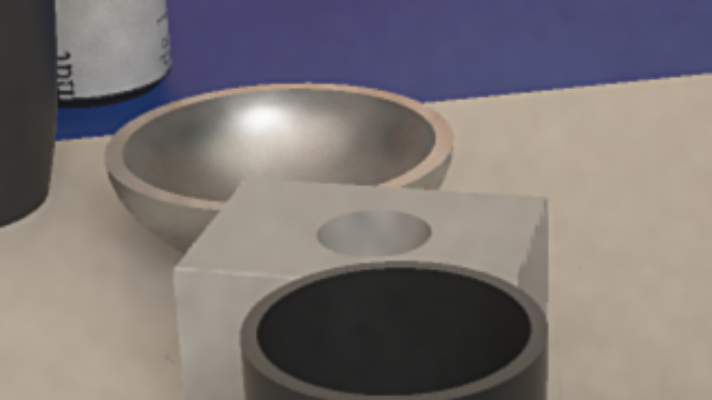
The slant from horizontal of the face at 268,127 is 61°.
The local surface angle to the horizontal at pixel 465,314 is 90°.
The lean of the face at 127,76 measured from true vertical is 0°.
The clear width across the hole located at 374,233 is 2.2 centimeters.
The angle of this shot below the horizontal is 23°.
